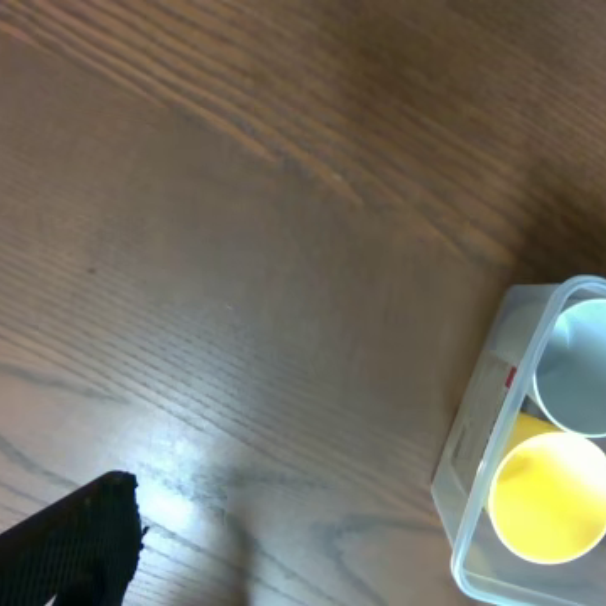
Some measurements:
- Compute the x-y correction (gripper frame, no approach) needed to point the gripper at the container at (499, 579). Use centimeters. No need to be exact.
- 8 centimeters right; 21 centimeters down
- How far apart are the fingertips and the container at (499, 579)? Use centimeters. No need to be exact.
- 26 centimeters
